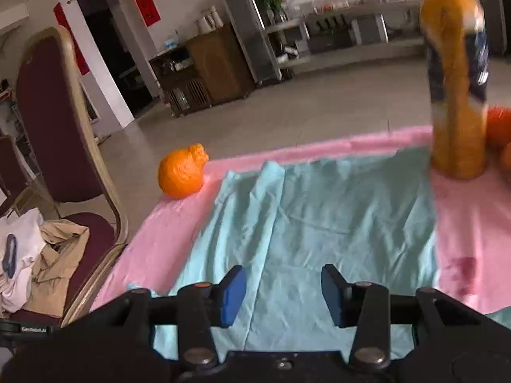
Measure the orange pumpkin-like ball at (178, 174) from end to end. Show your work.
Actual size ≈ 10.6 cm
Edges: (158, 184), (207, 161)
Size in the image = sqrt((207 - 158)^2 + (184 - 161)^2) = 54 px
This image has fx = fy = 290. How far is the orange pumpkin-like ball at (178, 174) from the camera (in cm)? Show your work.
Distance = focal length * actual size / size in the image = 290 * 10.6 / 54 = 56.9 cm
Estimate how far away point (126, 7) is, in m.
2.476
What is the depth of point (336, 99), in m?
1.702
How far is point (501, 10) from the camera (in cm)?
133.2
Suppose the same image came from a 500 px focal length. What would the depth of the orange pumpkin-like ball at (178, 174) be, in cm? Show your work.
Distance = focal length * actual size / size in the image = 500 * 10.6 / 54 = 98.1 cm
